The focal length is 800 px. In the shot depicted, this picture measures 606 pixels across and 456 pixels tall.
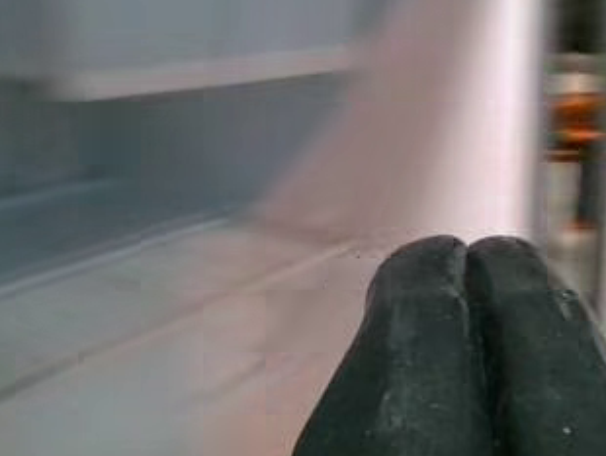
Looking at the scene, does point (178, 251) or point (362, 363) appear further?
point (178, 251)

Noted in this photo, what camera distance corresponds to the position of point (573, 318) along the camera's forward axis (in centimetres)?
7.2

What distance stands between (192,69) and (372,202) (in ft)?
0.52

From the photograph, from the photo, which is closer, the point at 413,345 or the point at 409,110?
the point at 413,345

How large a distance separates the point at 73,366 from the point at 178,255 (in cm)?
10.2

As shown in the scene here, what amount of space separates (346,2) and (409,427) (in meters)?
0.34

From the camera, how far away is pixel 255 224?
485 mm

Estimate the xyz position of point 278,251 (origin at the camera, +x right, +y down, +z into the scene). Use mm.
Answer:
(-13, 13, 470)

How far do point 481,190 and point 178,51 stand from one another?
0.571ft

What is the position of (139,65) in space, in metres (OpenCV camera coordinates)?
(-0.060, -0.060, 0.301)

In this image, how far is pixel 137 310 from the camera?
15.93 inches

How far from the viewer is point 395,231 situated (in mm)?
442

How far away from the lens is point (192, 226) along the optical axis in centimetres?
47.2

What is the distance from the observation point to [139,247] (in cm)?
44.5

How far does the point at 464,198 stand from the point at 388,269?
1.095 ft

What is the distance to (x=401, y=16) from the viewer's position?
405mm

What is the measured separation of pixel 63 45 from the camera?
0.29 metres

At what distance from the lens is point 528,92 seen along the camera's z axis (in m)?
0.38

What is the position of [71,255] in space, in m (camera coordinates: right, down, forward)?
(-0.119, 0.014, 0.433)

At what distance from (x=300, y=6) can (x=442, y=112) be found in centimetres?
9.7

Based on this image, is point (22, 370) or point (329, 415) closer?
point (329, 415)
